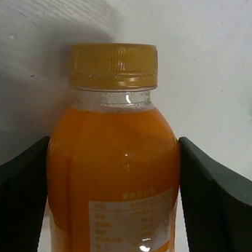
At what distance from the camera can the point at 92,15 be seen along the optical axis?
13.4 centimetres

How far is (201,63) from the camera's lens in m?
0.195

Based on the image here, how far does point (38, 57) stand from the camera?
0.129 meters

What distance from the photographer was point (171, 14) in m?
0.162

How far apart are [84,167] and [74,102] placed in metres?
0.033

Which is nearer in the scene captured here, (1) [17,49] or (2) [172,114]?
(1) [17,49]

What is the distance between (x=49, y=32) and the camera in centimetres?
12.6

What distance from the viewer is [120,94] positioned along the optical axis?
0.371 feet

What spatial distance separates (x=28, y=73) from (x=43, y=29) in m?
0.021

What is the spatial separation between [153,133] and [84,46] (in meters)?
0.044

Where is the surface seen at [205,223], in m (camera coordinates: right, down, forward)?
(0.026, 0.032, 0.094)

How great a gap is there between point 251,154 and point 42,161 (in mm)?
254

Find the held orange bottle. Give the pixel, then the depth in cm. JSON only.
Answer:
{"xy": [113, 175], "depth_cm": 10.3}

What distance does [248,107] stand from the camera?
260 mm

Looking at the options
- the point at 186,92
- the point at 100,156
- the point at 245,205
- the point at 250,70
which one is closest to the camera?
the point at 245,205

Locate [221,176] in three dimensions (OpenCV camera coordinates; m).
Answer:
(0.031, 0.016, 0.092)

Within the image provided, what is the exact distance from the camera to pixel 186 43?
178mm
